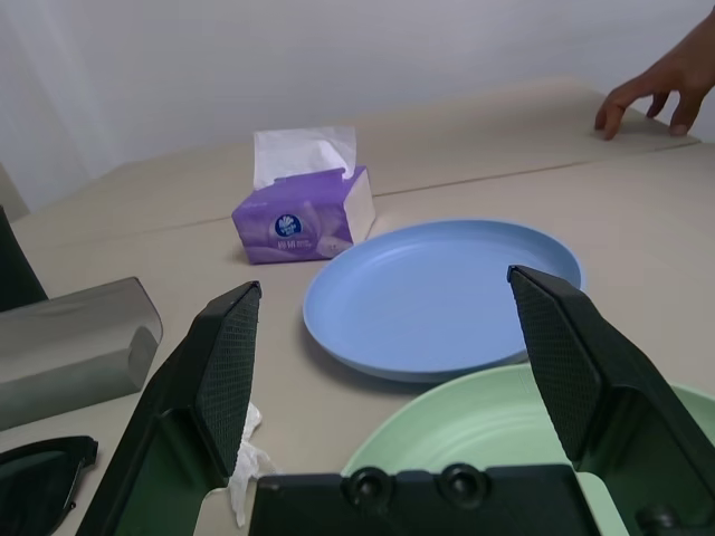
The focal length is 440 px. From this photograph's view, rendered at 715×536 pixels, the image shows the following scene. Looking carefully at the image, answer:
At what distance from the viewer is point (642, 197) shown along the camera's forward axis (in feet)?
1.377

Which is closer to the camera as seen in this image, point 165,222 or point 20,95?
point 165,222

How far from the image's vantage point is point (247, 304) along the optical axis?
0.115 metres

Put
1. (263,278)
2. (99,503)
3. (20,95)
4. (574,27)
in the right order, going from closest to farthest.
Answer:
(99,503), (263,278), (574,27), (20,95)

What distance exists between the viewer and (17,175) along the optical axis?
1.149 m

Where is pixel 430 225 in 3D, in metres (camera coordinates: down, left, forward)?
(-0.037, -0.068, 0.386)

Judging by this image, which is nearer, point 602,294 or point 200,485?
point 200,485

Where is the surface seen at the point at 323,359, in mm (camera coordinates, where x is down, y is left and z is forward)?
(63, 20, 300)

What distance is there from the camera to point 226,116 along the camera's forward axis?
1.081 meters

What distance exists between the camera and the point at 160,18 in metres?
0.992

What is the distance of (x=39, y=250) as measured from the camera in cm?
65.5

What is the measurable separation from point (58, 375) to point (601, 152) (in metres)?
0.615

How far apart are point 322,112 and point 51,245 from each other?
2.092ft

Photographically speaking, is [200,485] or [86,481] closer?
[200,485]

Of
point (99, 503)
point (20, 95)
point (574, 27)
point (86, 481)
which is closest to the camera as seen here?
point (99, 503)

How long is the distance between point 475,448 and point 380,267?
18.8 cm

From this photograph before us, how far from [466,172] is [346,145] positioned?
0.208 m

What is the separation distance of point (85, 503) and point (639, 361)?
27.4cm

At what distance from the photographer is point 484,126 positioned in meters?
0.760

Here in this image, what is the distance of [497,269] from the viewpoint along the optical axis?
33.5 cm

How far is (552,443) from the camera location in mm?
209

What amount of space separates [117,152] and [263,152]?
907 millimetres

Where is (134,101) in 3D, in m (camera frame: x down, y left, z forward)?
(-0.419, 0.551, 1.093)
